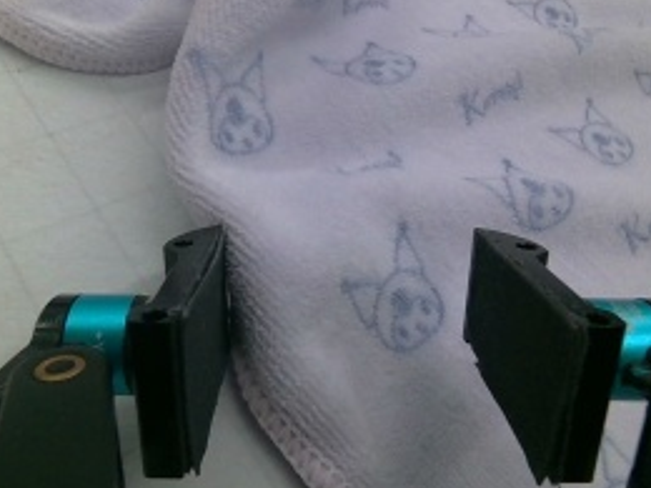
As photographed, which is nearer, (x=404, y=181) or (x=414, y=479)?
(x=414, y=479)

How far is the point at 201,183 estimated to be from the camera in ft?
0.328

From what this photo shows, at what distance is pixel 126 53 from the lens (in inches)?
5.51

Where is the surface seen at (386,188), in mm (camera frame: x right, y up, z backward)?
(14, 12, -123)

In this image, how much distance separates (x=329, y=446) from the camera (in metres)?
0.085

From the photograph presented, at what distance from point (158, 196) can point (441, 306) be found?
0.064 m

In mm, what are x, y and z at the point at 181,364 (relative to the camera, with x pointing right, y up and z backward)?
(-18, -15, -68)

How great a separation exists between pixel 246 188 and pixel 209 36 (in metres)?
0.038

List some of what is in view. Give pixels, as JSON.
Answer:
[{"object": "towel", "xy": [517, 96]}]

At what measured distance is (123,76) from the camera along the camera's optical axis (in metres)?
0.140

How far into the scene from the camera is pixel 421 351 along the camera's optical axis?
0.327 ft

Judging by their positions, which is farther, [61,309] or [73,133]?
[73,133]

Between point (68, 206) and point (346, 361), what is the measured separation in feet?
0.223

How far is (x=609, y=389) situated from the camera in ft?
0.226

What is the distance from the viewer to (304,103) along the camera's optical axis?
0.129m

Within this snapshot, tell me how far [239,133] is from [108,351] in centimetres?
5.8

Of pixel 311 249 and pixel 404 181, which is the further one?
pixel 404 181

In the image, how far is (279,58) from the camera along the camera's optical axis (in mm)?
132
